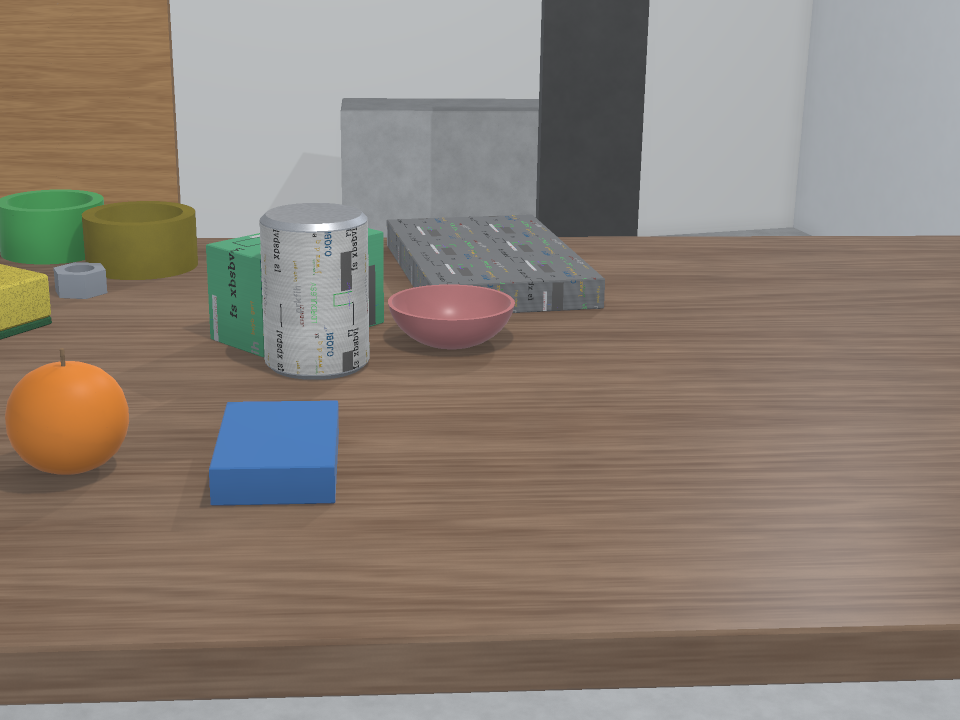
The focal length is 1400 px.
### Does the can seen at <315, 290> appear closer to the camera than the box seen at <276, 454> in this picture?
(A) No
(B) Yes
(A)

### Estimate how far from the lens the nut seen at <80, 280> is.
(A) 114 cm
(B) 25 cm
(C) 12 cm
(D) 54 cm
(A)

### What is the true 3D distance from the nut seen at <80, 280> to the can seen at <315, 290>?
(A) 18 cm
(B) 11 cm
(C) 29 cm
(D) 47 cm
(C)

